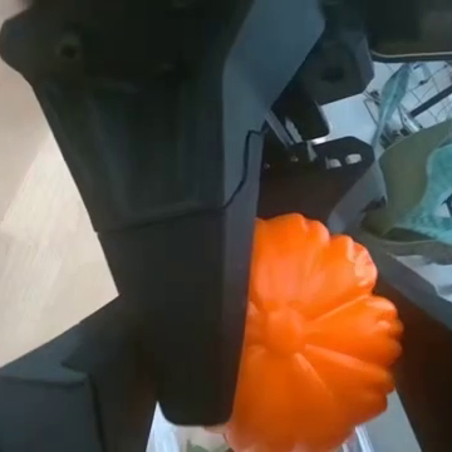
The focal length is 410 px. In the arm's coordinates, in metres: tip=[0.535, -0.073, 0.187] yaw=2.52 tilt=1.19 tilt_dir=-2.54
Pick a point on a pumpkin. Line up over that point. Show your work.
Pumpkin: pixel (323, 328)
Where the gripper would land: (262, 290)
Offset right in the picture ≈ -0.004 m
Offset up in the picture ≈ -0.019 m
Picture right, in the arm's axes = (cos(yaw), sin(yaw)) = (cos(2.52), sin(2.52)) = (-0.813, 0.582)
Picture up, in the arm's axes = (-sin(yaw), cos(yaw)) = (-0.582, -0.813)
Move = offset right · picture right + offset up · picture up = -0.004 · (-0.813, 0.582) + (-0.019) · (-0.582, -0.813) = (0.014, 0.013) m
Target = tip + move = (0.535, -0.073) + (0.014, 0.013) = (0.549, -0.060) m
Length of the move = √(0.014² + 0.013²) = 0.019 m
Lined up already (within 0.02 m)? 0.019 < 0.02, so yes
